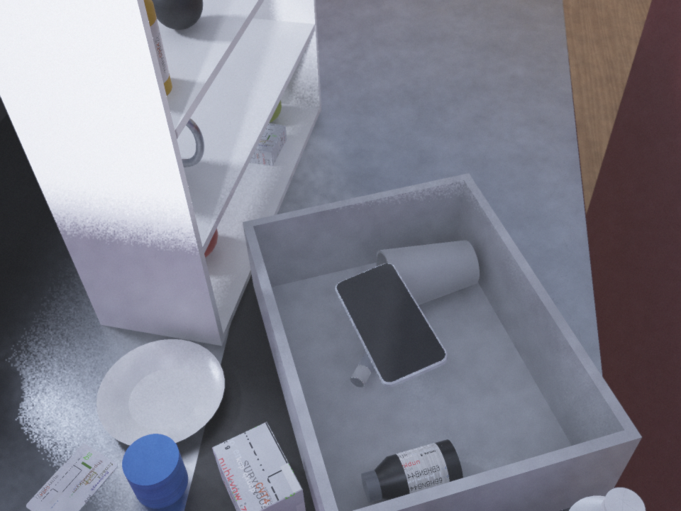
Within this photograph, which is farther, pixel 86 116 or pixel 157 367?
pixel 157 367

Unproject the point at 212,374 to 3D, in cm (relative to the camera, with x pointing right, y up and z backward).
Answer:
(-15.3, -14.2, -84.5)

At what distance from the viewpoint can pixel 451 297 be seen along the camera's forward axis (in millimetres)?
932

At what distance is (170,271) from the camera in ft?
2.643

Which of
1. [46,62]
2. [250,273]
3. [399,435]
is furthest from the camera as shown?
[250,273]

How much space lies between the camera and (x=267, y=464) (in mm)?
703

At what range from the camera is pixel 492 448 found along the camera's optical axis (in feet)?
2.560

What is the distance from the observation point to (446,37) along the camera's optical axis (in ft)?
4.590

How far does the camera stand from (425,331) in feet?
2.560

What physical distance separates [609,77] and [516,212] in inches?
72.79

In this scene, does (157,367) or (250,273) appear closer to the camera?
(157,367)

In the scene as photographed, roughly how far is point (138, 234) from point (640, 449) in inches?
41.51

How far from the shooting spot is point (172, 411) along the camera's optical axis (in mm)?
824

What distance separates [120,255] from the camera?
805 mm

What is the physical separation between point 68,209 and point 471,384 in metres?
0.498

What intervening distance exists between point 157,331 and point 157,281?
10.3 centimetres

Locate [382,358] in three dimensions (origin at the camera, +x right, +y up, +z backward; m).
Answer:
(0.046, -0.112, -0.766)

